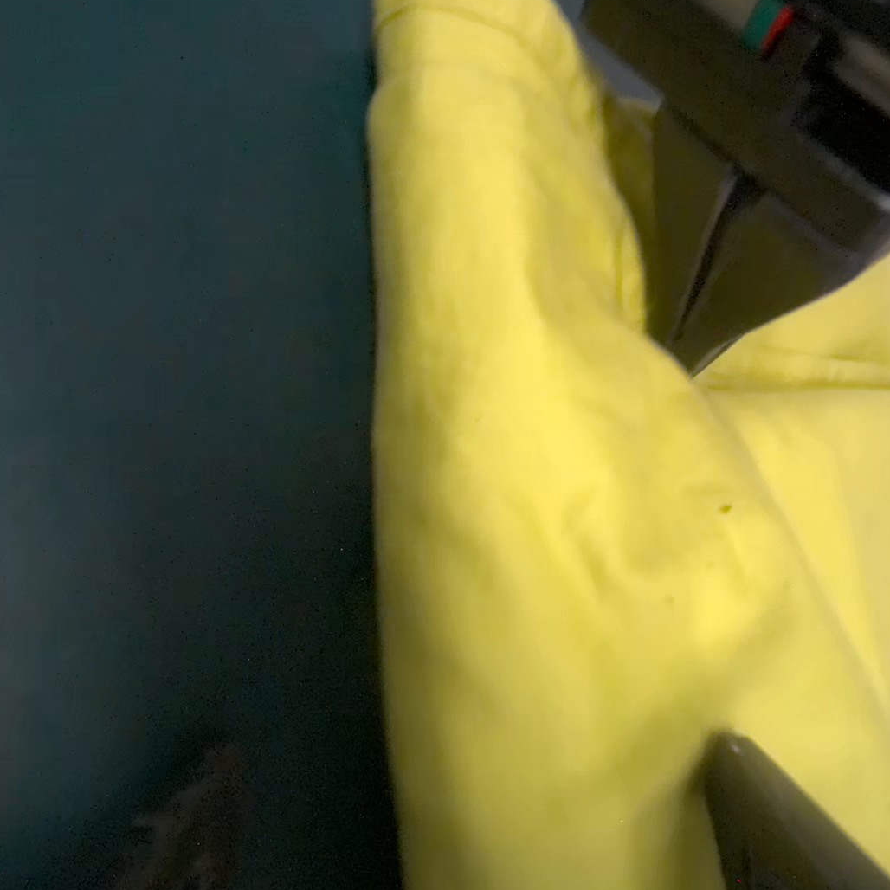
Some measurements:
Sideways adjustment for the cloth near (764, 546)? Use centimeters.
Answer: 5.5 cm to the right to line up with the cloth near (764, 546).
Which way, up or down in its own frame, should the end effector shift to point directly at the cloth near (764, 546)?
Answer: For pointing at the cloth near (764, 546), the required vertical shift in the tool frame is up.
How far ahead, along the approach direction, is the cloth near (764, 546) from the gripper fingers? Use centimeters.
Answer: 2.6 cm forward.
